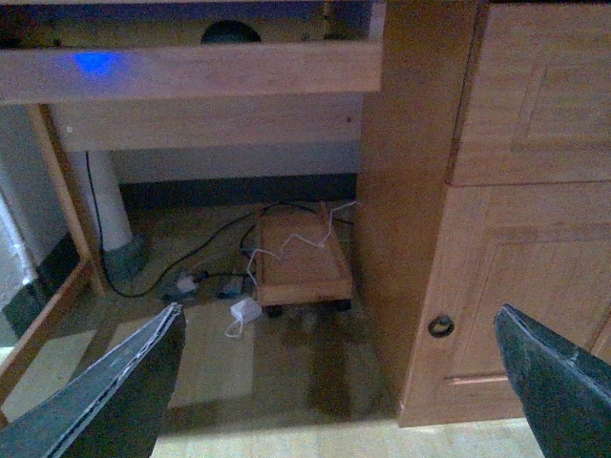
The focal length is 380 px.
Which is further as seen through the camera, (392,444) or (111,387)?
(392,444)

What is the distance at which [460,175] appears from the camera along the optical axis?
1.557 feet

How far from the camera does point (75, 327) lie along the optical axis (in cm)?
99.3

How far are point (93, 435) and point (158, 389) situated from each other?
2.1 cm

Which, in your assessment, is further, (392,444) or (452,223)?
(392,444)

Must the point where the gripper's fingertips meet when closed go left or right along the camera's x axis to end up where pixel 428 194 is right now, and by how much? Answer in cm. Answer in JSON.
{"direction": "right", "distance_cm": 16.8}

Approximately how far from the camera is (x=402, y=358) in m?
0.704

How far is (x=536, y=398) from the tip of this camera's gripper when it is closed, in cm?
4.9

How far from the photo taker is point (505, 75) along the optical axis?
416 mm

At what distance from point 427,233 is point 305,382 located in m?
0.476

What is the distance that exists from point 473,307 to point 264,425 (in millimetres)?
470

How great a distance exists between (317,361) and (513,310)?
2.770 ft

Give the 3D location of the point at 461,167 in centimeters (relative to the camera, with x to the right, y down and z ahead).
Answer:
(19.3, -8.2, 46.9)

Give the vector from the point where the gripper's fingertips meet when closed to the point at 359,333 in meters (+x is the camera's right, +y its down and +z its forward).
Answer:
(0.127, 0.230, 0.858)

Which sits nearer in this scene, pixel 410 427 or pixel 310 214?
pixel 410 427

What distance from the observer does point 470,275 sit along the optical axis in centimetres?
56.2

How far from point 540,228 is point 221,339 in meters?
0.733

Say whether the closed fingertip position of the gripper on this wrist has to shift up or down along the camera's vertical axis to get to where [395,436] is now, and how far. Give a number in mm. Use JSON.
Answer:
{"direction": "down", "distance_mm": 378}

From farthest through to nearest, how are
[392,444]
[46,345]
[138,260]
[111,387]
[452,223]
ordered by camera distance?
[138,260] → [46,345] → [392,444] → [452,223] → [111,387]

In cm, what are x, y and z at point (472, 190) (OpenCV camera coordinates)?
(21.4, -5.6, 48.7)

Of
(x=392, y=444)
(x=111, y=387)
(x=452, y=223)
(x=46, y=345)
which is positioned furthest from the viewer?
(x=46, y=345)

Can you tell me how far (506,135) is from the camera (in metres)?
0.451

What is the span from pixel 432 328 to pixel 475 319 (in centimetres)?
7.1

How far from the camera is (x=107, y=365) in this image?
0.246 feet

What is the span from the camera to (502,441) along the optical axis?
0.729m

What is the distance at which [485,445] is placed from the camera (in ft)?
2.377

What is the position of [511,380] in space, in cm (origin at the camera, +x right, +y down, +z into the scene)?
(5.2, 3.7, 9.5)
